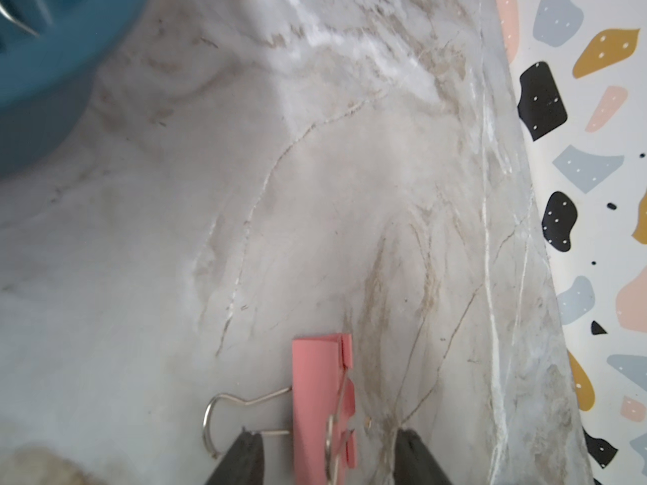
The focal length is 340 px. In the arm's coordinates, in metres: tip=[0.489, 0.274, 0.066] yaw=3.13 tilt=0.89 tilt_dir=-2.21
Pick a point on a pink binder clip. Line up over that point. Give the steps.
Pink binder clip: at (325, 402)
Going straight down, the gripper lands at: (269, 418)
Error right in the image ≈ 0.014 m
Error up in the image ≈ 0.006 m
Image right, in the arm's axes = (cos(yaw), sin(yaw)) = (cos(3.13), sin(3.13)) = (-1.000, 0.012)
Image up, in the arm's axes = (-sin(yaw), cos(yaw)) = (-0.012, -1.000)
Move = error right · image right + error up · image up = 0.014 · (-1.000, 0.012) + 0.006 · (-0.012, -1.000) = (-0.014, -0.006) m
New position = tip + move = (0.489, 0.274) + (-0.014, -0.006) = (0.475, 0.268) m
Distance to move = √((-0.014)² + (-0.006)²) = 0.015 m
Lined up already (within 0.02 m)? 0.015 < 0.02, so yes
